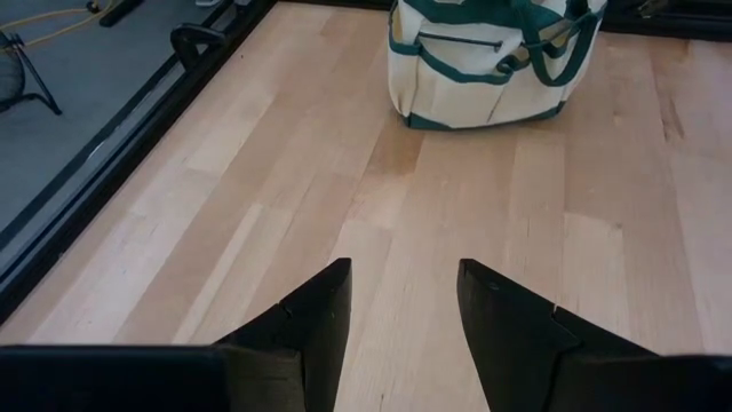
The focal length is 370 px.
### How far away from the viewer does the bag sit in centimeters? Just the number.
31.5

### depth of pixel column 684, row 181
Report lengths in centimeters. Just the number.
34.0

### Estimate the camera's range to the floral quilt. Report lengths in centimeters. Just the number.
Floral quilt not visible.

